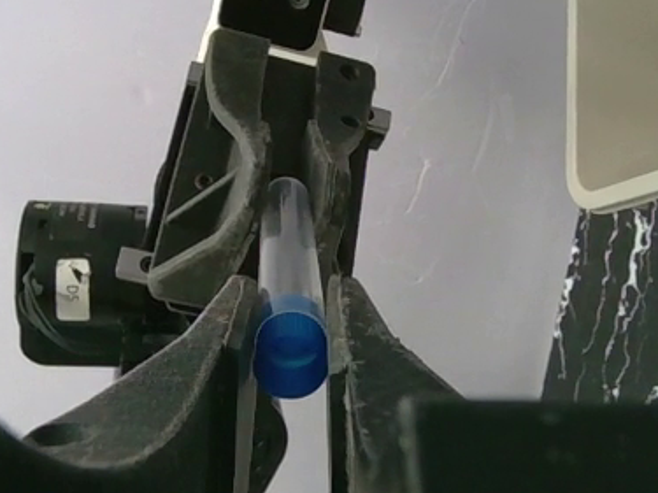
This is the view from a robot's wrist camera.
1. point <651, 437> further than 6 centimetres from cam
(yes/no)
no
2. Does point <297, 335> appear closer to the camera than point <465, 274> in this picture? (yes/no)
yes
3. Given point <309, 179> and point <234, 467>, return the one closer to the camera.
point <234, 467>
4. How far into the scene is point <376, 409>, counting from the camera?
8.1 centimetres
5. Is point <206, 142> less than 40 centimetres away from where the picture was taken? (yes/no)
yes
